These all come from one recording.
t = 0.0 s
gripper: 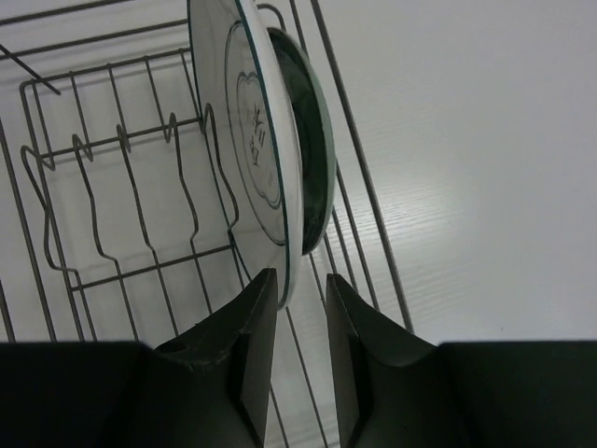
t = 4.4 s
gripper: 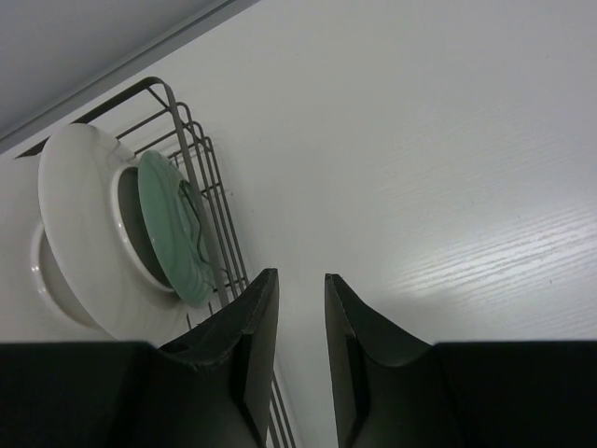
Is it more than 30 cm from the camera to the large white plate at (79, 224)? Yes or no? no
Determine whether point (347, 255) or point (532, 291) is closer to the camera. point (532, 291)
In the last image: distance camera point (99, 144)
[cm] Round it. 30 cm
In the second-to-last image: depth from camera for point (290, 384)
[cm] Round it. 32 cm
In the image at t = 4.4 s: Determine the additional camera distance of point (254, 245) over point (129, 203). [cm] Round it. 11 cm
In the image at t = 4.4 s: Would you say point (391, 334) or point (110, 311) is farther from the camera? point (110, 311)
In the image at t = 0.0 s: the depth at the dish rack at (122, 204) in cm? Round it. 31 cm
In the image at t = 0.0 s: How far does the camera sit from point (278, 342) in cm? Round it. 32 cm
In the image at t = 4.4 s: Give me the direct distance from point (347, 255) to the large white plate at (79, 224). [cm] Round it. 23 cm
